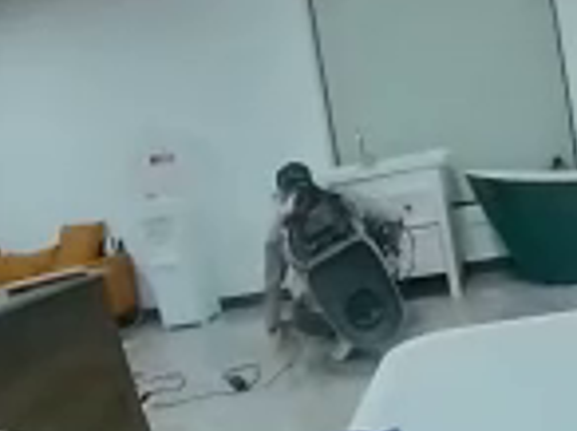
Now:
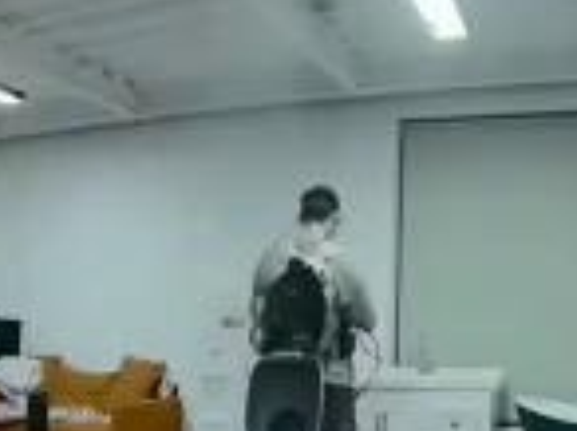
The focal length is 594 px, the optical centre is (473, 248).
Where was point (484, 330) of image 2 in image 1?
[421, 111]
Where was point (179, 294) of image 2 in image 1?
[100, 145]
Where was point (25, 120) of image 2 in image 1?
out of view
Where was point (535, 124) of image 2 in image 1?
out of view
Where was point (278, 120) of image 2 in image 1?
out of view
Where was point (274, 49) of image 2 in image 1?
out of view
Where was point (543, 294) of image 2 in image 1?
[475, 66]
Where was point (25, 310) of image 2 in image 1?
out of view
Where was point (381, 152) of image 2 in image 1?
out of view
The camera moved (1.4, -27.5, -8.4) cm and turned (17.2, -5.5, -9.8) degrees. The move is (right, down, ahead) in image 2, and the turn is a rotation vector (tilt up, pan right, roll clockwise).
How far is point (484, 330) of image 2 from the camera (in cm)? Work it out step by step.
Same point in image 1: (421, 111)
Lens distortion: small
Without the rotation = (421, 111) rotated by (-17.2, 5.5, 9.8) degrees = (487, 289)
Disparity in y = 289 − 330 = -41 px
Pixels from centre = 289 − 248 = 41 px
Depth = (focal length × move down − pixels from centre × move ahead) / disparity = (594 × (-27.5) − 41 × (-8.4)) / (-41) = (-16335 − (-344.4)) / (-41) = -15990.6 / (-41) = 390.0 cm
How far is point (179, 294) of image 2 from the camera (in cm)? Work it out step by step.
Same point in image 1: (100, 145)
Lens distortion: too large to triangulate
Estimated depth ≈ 421.3 cm
